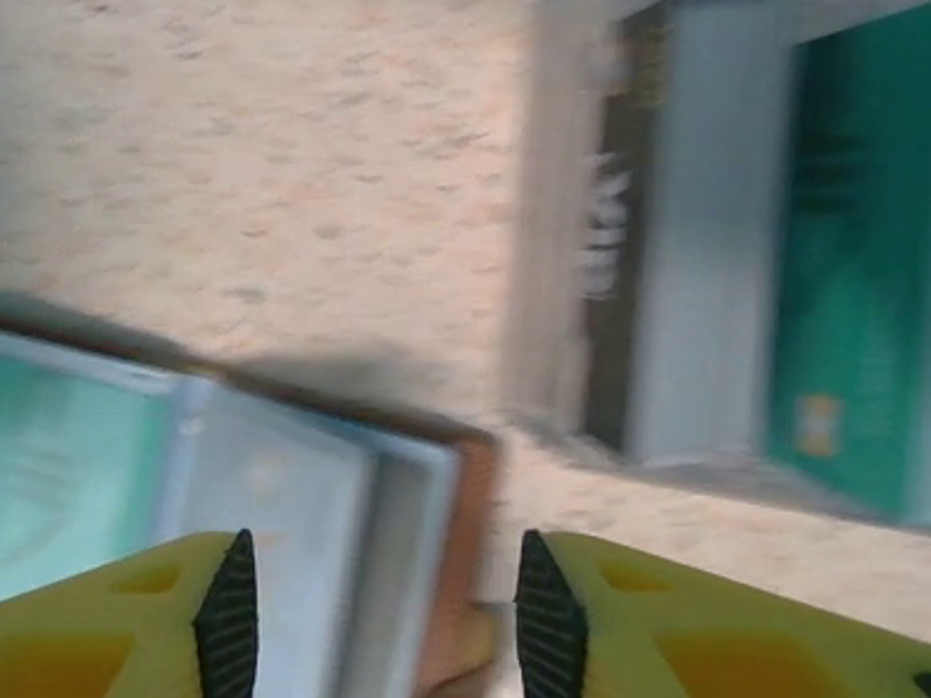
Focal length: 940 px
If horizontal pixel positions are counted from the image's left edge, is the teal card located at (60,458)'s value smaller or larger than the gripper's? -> smaller
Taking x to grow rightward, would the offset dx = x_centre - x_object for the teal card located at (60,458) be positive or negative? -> positive
